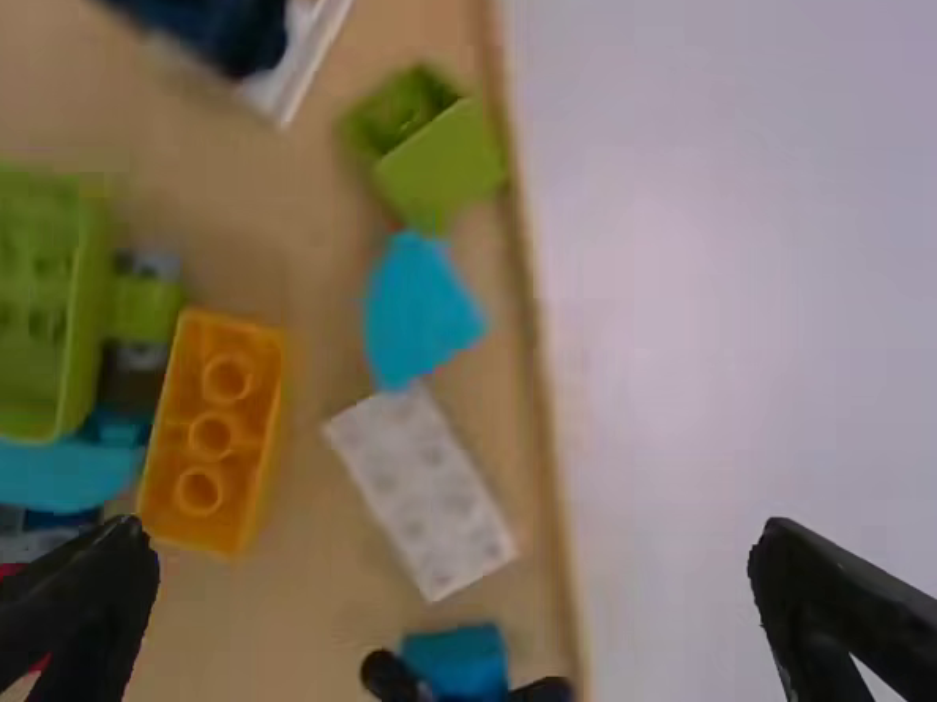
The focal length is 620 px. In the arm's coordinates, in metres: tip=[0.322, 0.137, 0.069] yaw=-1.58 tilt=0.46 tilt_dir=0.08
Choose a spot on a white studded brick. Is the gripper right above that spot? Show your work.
White studded brick: at (420, 489)
Where the gripper would land: (462, 443)
Offset right in the picture ≈ -0.013 m
Offset up in the picture ≈ -0.014 m
Picture right, in the arm's axes = (cos(yaw), sin(yaw)) = (cos(-1.58), sin(-1.58)) = (-0.009, -1.000)
Picture up, in the arm's axes = (-sin(yaw), cos(yaw)) = (1.000, -0.009)
Move = offset right * picture right + offset up * picture up = -0.013 * (-0.009, -1.000) + (-0.014) * (1.000, -0.009) = (-0.014, 0.013) m
Target = tip + move = (0.322, 0.137) + (-0.014, 0.013) = (0.308, 0.150) m
Distance to move = sqrt((-0.014)^2 + 0.013^2) = 0.019 m
Lined up (within 0.02 m)? 0.019 < 0.02, so yes
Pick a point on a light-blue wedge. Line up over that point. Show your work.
Light-blue wedge: at (420, 308)
Where the gripper would land: (462, 443)
Offset right in the picture ≈ -0.010 m
Offset up in the picture ≈ 0.040 m
Picture right, in the arm's axes = (cos(yaw), sin(yaw)) = (cos(-1.58), sin(-1.58)) = (-0.009, -1.000)
Picture up, in the arm's axes = (-sin(yaw), cos(yaw)) = (1.000, -0.009)
Move = offset right * picture right + offset up * picture up = -0.010 * (-0.009, -1.000) + 0.040 * (1.000, -0.009) = (0.040, 0.010) m
Target = tip + move = (0.322, 0.137) + (0.040, 0.010) = (0.362, 0.147) m
Distance to move = sqrt(0.040^2 + 0.010^2) = 0.041 m
Lined up before moving (within 0.02 m)? 0.041 >= 0.02, so no
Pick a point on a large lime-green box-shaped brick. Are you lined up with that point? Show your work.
Large lime-green box-shaped brick: at (7, 308)
Where the gripper would land: (462, 443)
Offset right in the picture ≈ -0.113 m
Offset up in the picture ≈ 0.040 m
Picture right, in the arm's axes = (cos(yaw), sin(yaw)) = (cos(-1.58), sin(-1.58)) = (-0.009, -1.000)
Picture up, in the arm's axes = (-sin(yaw), cos(yaw)) = (1.000, -0.009)
Move = offset right * picture right + offset up * picture up = -0.113 * (-0.009, -1.000) + 0.040 * (1.000, -0.009) = (0.041, 0.113) m
Target = tip + move = (0.322, 0.137) + (0.041, 0.113) = (0.363, 0.250) m
Distance to move = sqrt(0.041^2 + 0.113^2) = 0.120 m
Lined up (within 0.02 m)? 0.120 >= 0.02, so no
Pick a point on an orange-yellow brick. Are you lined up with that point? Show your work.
Orange-yellow brick: at (213, 433)
Where the gripper would land: (462, 443)
Offset right in the picture ≈ -0.067 m
Offset up in the picture ≈ 0.006 m
Picture right, in the arm's axes = (cos(yaw), sin(yaw)) = (cos(-1.58), sin(-1.58)) = (-0.009, -1.000)
Picture up, in the arm's axes = (-sin(yaw), cos(yaw)) = (1.000, -0.009)
Move = offset right * picture right + offset up * picture up = -0.067 * (-0.009, -1.000) + 0.006 * (1.000, -0.009) = (0.007, 0.067) m
Target = tip + move = (0.322, 0.137) + (0.007, 0.067) = (0.329, 0.204) m
Distance to move = sqrt(0.007^2 + 0.067^2) = 0.067 m
Lined up (within 0.02 m)? 0.067 >= 0.02, so no
